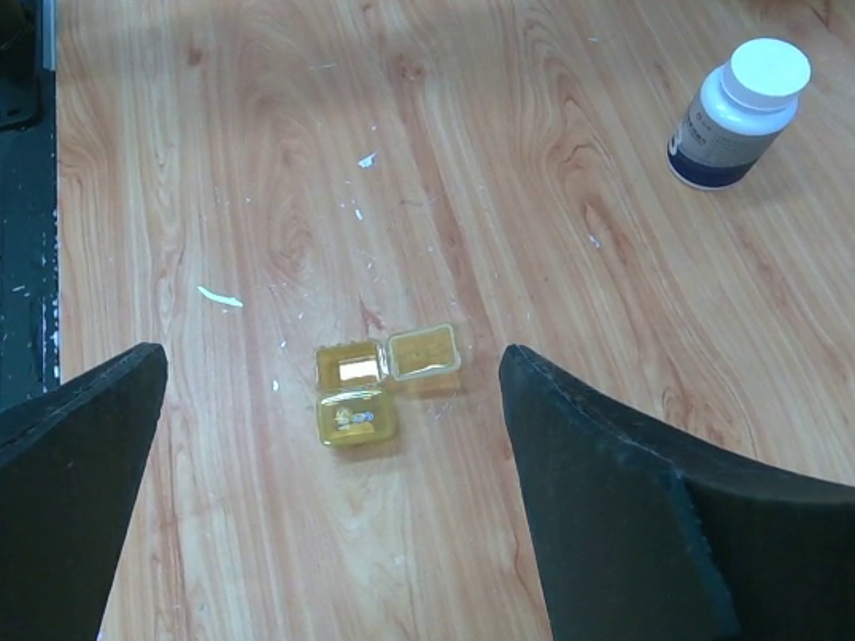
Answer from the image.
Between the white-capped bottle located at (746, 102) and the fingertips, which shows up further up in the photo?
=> The white-capped bottle located at (746, 102).
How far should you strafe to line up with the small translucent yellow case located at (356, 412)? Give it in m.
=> Right 0.006m.
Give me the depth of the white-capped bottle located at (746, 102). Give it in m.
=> 0.328m.
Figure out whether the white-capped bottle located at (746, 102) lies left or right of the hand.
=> Right.
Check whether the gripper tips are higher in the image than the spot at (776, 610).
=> Yes.
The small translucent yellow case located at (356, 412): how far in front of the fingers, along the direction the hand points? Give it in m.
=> 0.084m.
